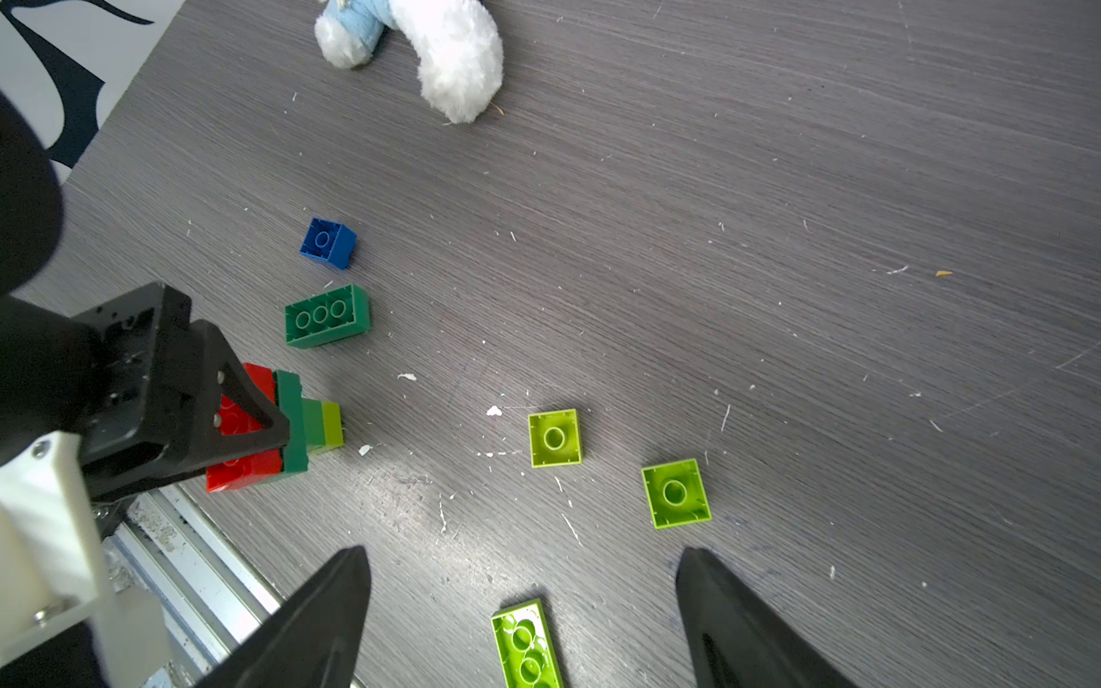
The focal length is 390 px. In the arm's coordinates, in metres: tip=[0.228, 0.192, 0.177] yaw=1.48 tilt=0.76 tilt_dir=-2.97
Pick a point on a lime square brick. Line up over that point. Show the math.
Lime square brick: at (555, 438)
Spot straight below the gripper: (596, 500)
Error right in the picture: about -0.023 m
Error up in the picture: about 0.036 m
Picture right, in the arm's axes = (cos(yaw), sin(yaw)) = (cos(1.48), sin(1.48)) = (0.091, 0.996)
Picture up, in the arm's axes = (-sin(yaw), cos(yaw)) = (-0.996, 0.091)
Move = error right * picture right + error up * picture up = -0.023 * (0.091, 0.996) + 0.036 * (-0.996, 0.091) = (-0.038, -0.020) m
Goal = tip + move = (0.228, 0.192) + (-0.038, -0.020) = (0.190, 0.172) m
Distance to move = sqrt((-0.038)^2 + (-0.020)^2) = 0.043 m
Lined up already (within 0.02 m)? 0.043 >= 0.02, so no
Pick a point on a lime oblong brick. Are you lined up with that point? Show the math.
Lime oblong brick: at (527, 643)
Spot straight below the gripper: (596, 500)
Error right in the picture: about -0.043 m
Error up in the picture: about -0.078 m
Picture right, in the arm's axes = (cos(yaw), sin(yaw)) = (cos(1.48), sin(1.48)) = (0.091, 0.996)
Picture up, in the arm's axes = (-sin(yaw), cos(yaw)) = (-0.996, 0.091)
Move = error right * picture right + error up * picture up = -0.043 * (0.091, 0.996) + (-0.078) * (-0.996, 0.091) = (0.074, -0.050) m
Goal = tip + move = (0.228, 0.192) + (0.074, -0.050) = (0.302, 0.142) m
Distance to move = sqrt(0.074^2 + (-0.050)^2) = 0.089 m
Lined up (within 0.02 m)? 0.089 >= 0.02, so no
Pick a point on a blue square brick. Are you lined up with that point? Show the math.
Blue square brick: at (328, 241)
Spot straight below the gripper: (596, 500)
Error right in the picture: about -0.209 m
Error up in the picture: about 0.184 m
Picture right, in the arm's axes = (cos(yaw), sin(yaw)) = (cos(1.48), sin(1.48)) = (0.091, 0.996)
Picture up, in the arm's axes = (-sin(yaw), cos(yaw)) = (-0.996, 0.091)
Move = error right * picture right + error up * picture up = -0.209 * (0.091, 0.996) + 0.184 * (-0.996, 0.091) = (-0.202, -0.191) m
Goal = tip + move = (0.228, 0.192) + (-0.202, -0.191) = (0.026, 0.001) m
Distance to move = sqrt((-0.202)^2 + (-0.191)^2) = 0.278 m
Lined up (within 0.02 m)? 0.278 >= 0.02, so no
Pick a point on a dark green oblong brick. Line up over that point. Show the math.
Dark green oblong brick: at (326, 314)
Spot straight below the gripper: (596, 500)
Error right in the picture: about -0.202 m
Error up in the picture: about 0.125 m
Picture right, in the arm's axes = (cos(yaw), sin(yaw)) = (cos(1.48), sin(1.48)) = (0.091, 0.996)
Picture up, in the arm's axes = (-sin(yaw), cos(yaw)) = (-0.996, 0.091)
Move = error right * picture right + error up * picture up = -0.202 * (0.091, 0.996) + 0.125 * (-0.996, 0.091) = (-0.143, -0.190) m
Goal = tip + move = (0.228, 0.192) + (-0.143, -0.190) = (0.085, 0.002) m
Distance to move = sqrt((-0.143)^2 + (-0.190)^2) = 0.238 m
Lined up already (within 0.02 m)? 0.238 >= 0.02, so no
